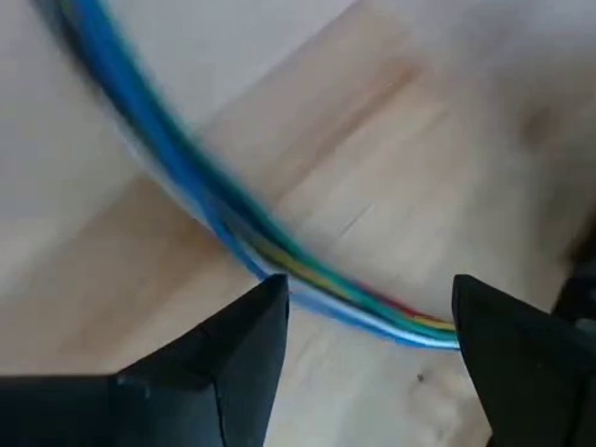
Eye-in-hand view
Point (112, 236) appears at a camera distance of 10.8 cm.
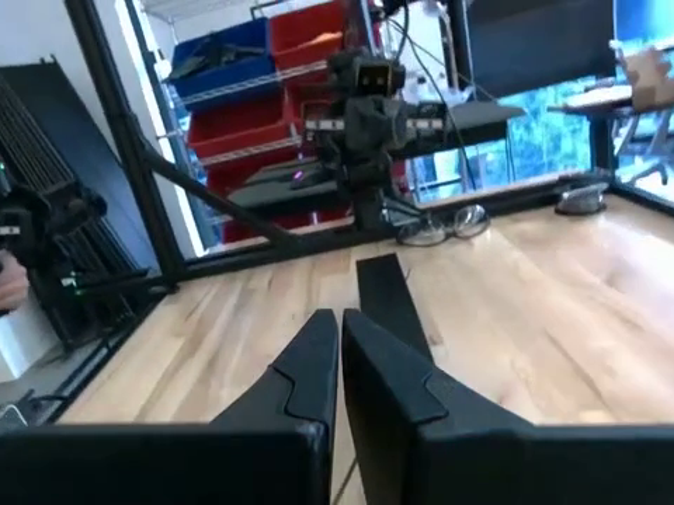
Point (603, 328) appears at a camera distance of 41.4 cm.
